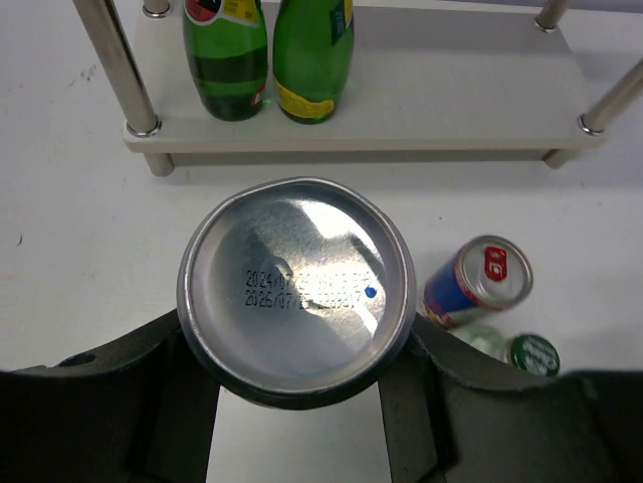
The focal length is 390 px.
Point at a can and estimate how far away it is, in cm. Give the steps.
Position in the image: (485, 279)
Edges: (463, 247), (487, 314)
Apparent size = sqrt((487 - 463)^2 + (314 - 247)^2) = 71 px
Physical size: about 4.7 cm
Distance from the camera = focal length * physical size / apparent size = 390 * 4.7 / 71 = 25.8 cm
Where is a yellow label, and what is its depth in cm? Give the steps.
Position in the image: (306, 110)
Edges: (278, 94), (328, 113)
Apparent size = sqrt((328 - 278)^2 + (113 - 94)^2) = 53 px
Physical size: about 4.8 cm
Distance from the camera = focal length * physical size / apparent size = 390 * 4.8 / 53 = 35.3 cm
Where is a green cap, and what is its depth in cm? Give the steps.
Position in the image: (532, 354)
Edges: (509, 345), (559, 362)
Apparent size = sqrt((559 - 509)^2 + (362 - 345)^2) = 53 px
Physical size: about 2.7 cm
Distance from the camera = focal length * physical size / apparent size = 390 * 2.7 / 53 = 19.9 cm
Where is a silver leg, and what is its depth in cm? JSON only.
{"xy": [98, 15], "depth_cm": 25.2}
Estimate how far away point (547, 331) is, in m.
0.388
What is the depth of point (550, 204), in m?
0.452
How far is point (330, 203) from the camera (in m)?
0.099
